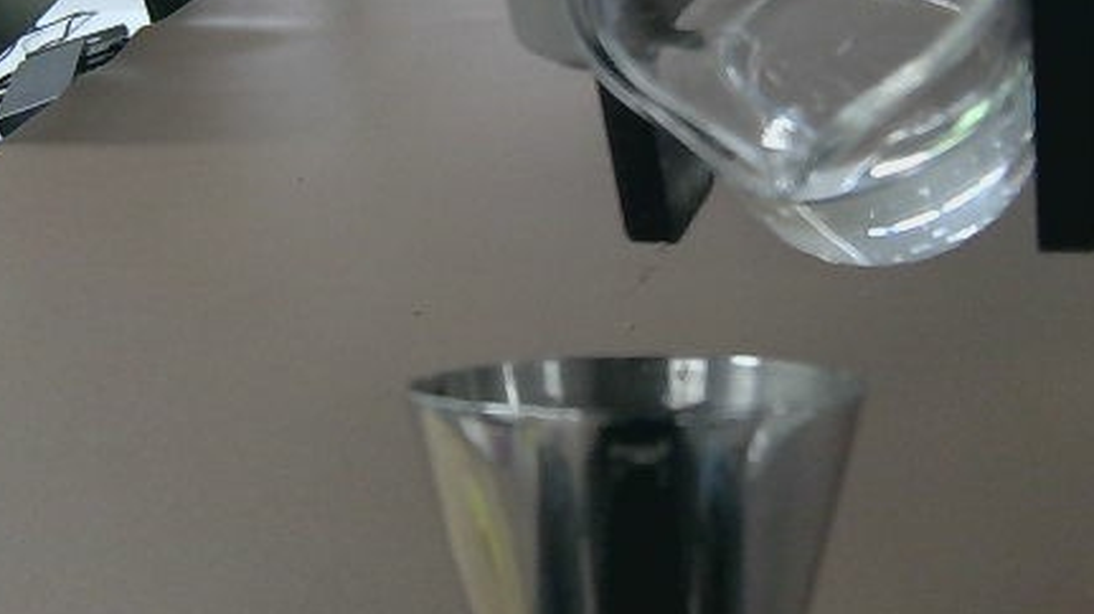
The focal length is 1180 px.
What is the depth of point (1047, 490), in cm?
36.7
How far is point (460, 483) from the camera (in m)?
0.112
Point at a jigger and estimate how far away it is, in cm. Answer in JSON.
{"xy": [638, 506], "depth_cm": 10.9}
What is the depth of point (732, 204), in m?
0.558
